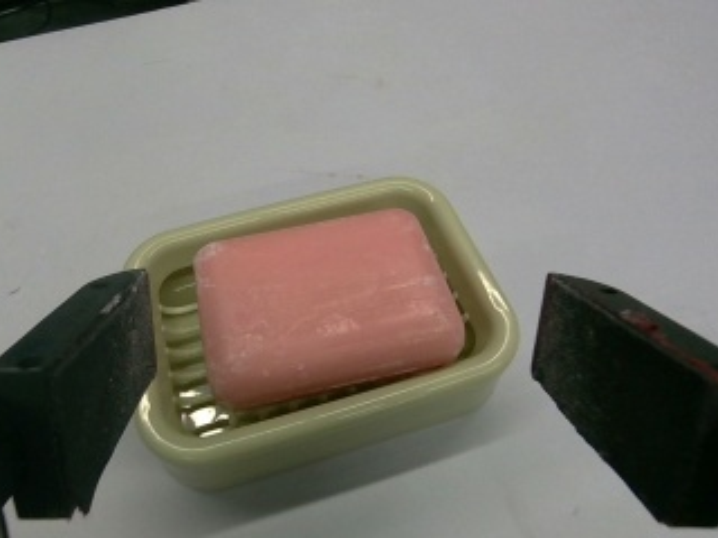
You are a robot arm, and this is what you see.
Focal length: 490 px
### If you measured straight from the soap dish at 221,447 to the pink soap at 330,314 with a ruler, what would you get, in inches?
1.9 inches

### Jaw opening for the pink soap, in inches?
2.0 inches

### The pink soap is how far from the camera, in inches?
5.6 inches

